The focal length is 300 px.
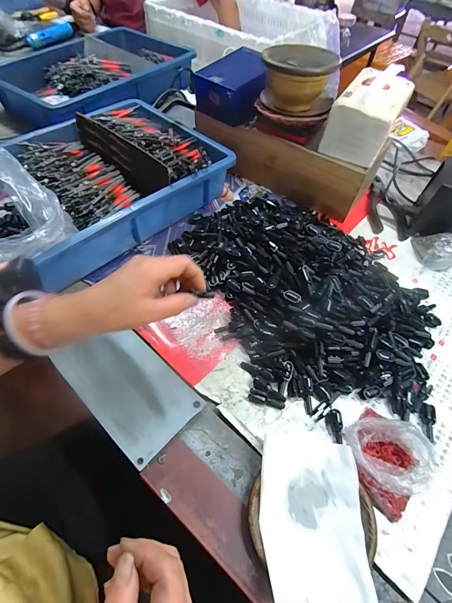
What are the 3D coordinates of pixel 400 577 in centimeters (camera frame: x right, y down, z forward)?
(15.5, 24.4, 26.4)

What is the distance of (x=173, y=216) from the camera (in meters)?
0.49

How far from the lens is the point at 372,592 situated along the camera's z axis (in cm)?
24.6

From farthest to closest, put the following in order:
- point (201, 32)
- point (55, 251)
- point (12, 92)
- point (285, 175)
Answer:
point (201, 32) → point (12, 92) → point (285, 175) → point (55, 251)

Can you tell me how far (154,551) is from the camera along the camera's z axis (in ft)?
0.68

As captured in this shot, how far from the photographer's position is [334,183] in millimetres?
496

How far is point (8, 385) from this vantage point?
0.65m

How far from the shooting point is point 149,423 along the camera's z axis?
32.3 centimetres

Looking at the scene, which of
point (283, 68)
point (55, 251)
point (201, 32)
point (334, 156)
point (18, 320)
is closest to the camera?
point (18, 320)

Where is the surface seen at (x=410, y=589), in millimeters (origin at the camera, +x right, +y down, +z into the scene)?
(161, 251, 261)

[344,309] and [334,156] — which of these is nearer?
[344,309]

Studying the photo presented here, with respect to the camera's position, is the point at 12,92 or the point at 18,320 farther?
the point at 12,92

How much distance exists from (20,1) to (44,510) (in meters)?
1.55

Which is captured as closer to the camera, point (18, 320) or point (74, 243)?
point (18, 320)

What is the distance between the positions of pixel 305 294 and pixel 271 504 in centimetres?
23.7

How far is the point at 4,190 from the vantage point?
18.86 inches

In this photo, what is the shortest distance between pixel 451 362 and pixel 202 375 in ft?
1.07

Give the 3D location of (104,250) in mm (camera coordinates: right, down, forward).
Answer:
(-175, -73, 429)

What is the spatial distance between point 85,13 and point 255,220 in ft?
3.47

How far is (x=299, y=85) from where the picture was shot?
1.434 feet

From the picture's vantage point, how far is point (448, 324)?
16.89 inches

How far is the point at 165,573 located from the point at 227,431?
14.4 centimetres

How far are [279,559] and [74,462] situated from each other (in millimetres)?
323
